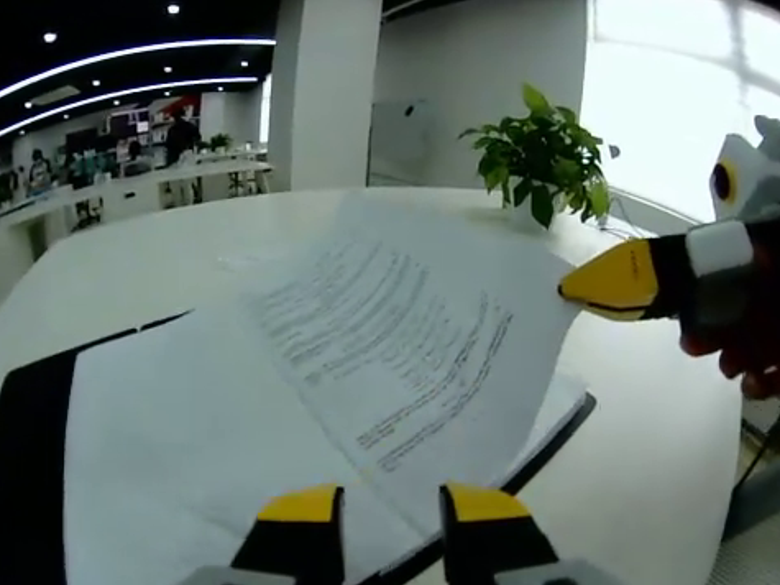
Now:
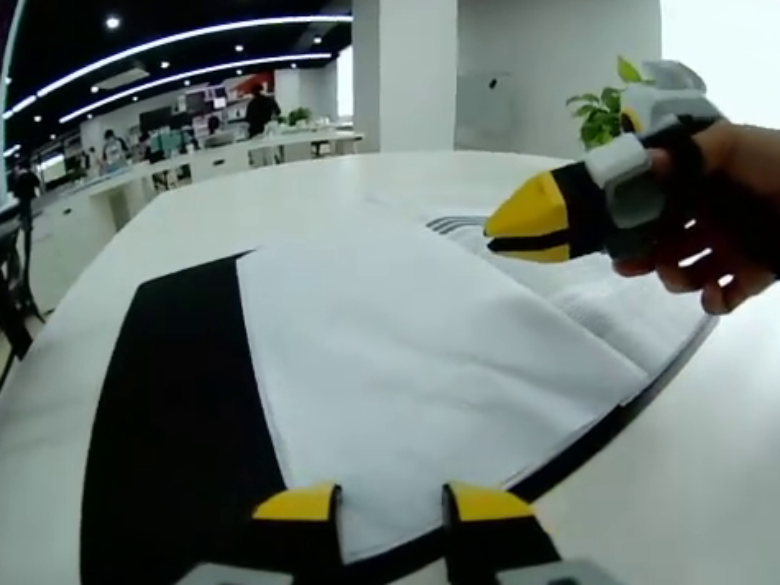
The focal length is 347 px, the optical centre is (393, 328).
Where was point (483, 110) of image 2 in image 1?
[397, 139]
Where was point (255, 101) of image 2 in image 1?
[175, 127]
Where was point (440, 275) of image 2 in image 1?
[229, 390]
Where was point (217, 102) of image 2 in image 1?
[140, 126]
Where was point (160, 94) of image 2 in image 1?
[89, 113]
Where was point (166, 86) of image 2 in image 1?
[96, 105]
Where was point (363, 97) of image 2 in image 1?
[278, 127]
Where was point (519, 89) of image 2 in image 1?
[434, 118]
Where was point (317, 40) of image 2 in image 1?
[245, 63]
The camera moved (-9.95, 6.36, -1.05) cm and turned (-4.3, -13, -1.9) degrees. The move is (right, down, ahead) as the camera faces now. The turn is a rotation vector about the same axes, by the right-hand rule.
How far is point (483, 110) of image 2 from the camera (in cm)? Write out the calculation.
Same point in image 1: (397, 139)
Lens distortion: too large to triangulate
Depth by eye: about 289.9 cm
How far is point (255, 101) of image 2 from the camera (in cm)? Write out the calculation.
Same point in image 1: (175, 127)
Lens distortion: too large to triangulate
Depth by eye: about 337.2 cm
